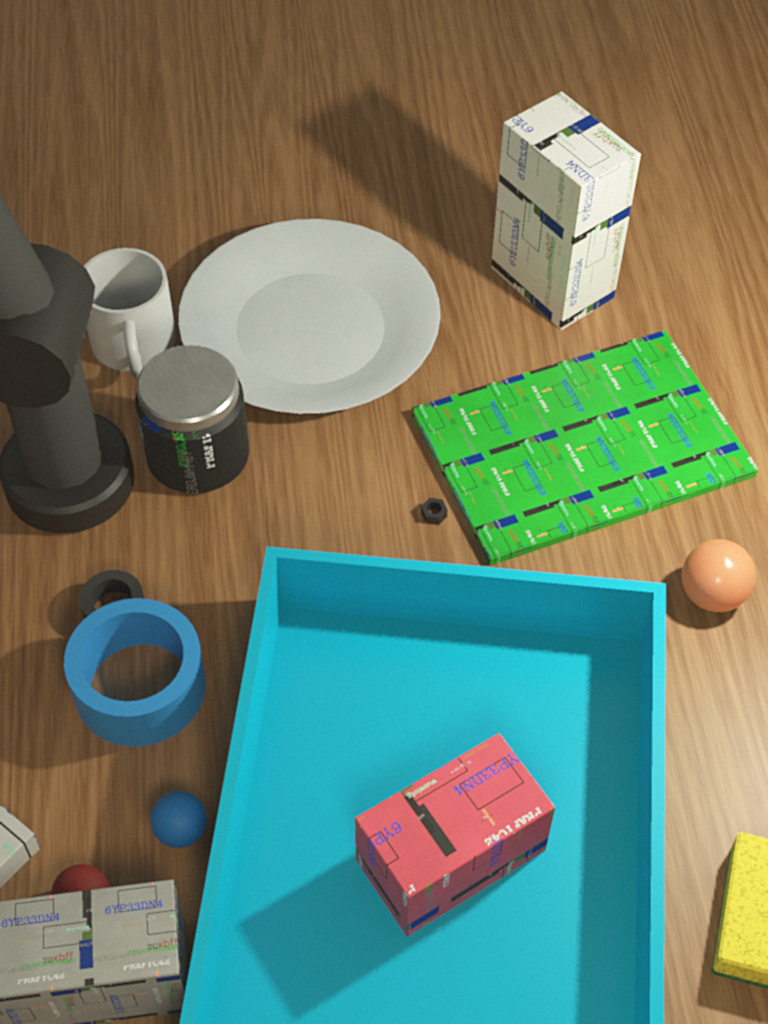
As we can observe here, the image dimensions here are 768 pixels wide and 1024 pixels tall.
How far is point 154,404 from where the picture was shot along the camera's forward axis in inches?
48.16

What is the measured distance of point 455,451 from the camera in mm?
1307

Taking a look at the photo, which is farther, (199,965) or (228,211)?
(228,211)

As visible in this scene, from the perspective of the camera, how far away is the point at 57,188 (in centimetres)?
150.3

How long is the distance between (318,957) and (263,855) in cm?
8.5

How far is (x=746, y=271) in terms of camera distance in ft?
4.737

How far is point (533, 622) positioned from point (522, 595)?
0.128 feet

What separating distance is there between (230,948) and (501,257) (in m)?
0.673

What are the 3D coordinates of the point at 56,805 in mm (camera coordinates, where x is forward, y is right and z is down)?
(1132, -239, 214)

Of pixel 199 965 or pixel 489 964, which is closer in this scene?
pixel 199 965

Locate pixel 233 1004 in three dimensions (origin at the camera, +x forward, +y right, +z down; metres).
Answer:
(1.046, -0.101, 0.332)

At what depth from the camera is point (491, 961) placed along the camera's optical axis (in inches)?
41.88

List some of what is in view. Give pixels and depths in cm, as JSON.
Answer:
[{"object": "mug", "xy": [136, 326], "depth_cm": 132.6}]

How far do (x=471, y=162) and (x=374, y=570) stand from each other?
21.11 inches

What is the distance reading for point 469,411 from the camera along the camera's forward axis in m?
1.332

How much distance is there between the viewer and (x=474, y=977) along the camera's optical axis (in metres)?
1.057

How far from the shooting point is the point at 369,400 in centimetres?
132.0
